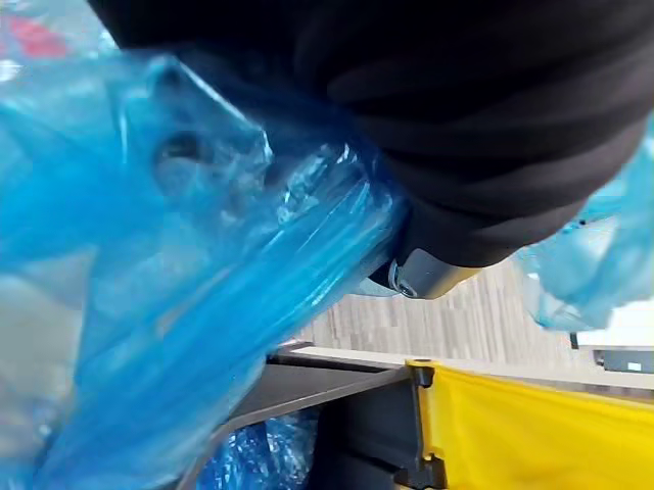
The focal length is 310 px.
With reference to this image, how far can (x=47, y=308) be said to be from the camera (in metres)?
0.12

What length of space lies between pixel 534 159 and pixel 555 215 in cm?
3.1

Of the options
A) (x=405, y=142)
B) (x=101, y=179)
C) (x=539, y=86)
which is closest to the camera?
(x=539, y=86)

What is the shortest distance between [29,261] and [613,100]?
18.3 centimetres

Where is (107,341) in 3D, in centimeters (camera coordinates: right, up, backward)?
(-8.9, -3.4, -12.1)

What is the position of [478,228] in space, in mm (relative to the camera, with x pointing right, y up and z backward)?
(48, 9, -103)

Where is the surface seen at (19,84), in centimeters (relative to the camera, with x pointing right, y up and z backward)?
(-11.6, 6.3, -11.1)

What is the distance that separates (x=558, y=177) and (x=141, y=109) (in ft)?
0.47

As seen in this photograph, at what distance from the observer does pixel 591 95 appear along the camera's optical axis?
62 millimetres

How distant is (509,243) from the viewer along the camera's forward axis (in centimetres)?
10.5

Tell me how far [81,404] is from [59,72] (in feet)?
0.43

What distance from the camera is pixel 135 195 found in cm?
12.1

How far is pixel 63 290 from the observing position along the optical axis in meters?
0.12

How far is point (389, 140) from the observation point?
0.289 ft

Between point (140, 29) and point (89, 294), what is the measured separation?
0.10 meters

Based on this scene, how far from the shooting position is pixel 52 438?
0.15m

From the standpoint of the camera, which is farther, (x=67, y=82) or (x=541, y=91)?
(x=67, y=82)

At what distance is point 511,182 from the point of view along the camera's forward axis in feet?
0.27

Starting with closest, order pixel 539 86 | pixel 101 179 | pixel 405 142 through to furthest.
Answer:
pixel 539 86 → pixel 405 142 → pixel 101 179

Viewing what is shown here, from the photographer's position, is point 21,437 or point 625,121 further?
point 21,437

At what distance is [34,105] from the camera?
11.3 cm

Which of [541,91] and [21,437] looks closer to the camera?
[541,91]
